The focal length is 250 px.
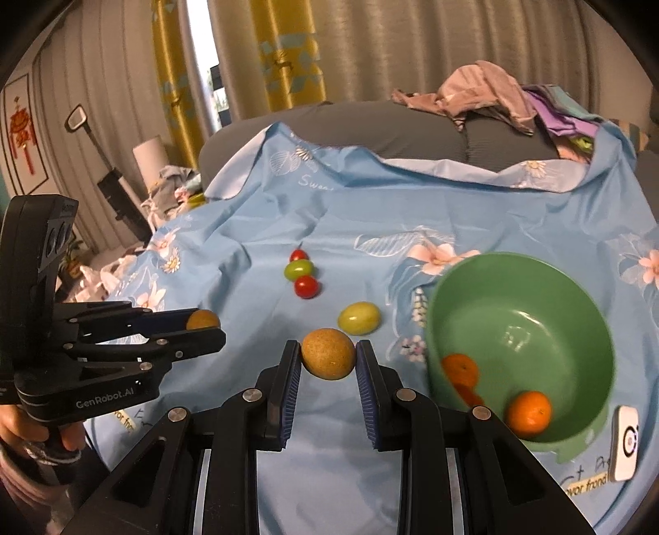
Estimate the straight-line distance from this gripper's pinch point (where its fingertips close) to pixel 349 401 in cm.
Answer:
11.9

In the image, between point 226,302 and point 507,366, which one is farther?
point 226,302

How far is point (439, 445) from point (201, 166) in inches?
34.11

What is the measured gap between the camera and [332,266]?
1.208 feet

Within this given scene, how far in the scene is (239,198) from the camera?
1.882ft

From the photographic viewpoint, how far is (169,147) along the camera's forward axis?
3.286ft

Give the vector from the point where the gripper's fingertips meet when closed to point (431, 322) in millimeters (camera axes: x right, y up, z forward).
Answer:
(78, 5, 54)

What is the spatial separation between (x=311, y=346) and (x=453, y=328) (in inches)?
7.70

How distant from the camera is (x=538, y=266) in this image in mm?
209

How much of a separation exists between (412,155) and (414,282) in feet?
1.30

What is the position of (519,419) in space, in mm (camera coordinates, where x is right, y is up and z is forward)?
(160, -115, 143)

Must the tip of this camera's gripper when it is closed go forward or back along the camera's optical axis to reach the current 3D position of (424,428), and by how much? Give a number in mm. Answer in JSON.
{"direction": "back", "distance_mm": 69}

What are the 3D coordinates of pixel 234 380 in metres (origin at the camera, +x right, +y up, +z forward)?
(-0.103, -0.108, 0.251)

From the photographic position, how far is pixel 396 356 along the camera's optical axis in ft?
0.81

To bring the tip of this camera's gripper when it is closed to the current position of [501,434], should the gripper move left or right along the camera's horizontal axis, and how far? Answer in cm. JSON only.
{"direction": "right", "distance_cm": 5.0}

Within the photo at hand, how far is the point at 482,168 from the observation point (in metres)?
0.45

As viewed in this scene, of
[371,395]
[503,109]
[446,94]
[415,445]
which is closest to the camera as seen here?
[415,445]

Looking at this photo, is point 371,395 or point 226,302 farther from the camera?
point 226,302

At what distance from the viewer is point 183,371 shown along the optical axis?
0.26m

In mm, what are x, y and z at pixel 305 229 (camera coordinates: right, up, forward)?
(-37, 86, 412)

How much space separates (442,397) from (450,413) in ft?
0.36

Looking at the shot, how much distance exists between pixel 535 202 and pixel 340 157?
444mm

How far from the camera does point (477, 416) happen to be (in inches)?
2.44

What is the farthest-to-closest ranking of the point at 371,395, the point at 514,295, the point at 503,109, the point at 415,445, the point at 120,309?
the point at 503,109 > the point at 514,295 > the point at 120,309 > the point at 371,395 > the point at 415,445

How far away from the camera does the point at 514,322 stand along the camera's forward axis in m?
0.23

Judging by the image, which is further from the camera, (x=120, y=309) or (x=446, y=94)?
(x=446, y=94)

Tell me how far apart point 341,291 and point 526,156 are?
0.57 meters
